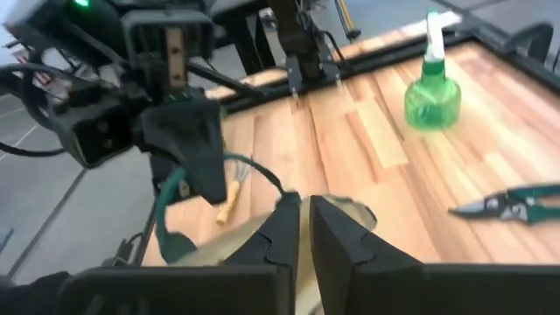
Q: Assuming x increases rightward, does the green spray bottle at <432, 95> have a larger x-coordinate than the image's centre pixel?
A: yes
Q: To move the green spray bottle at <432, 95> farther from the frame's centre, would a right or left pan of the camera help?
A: left
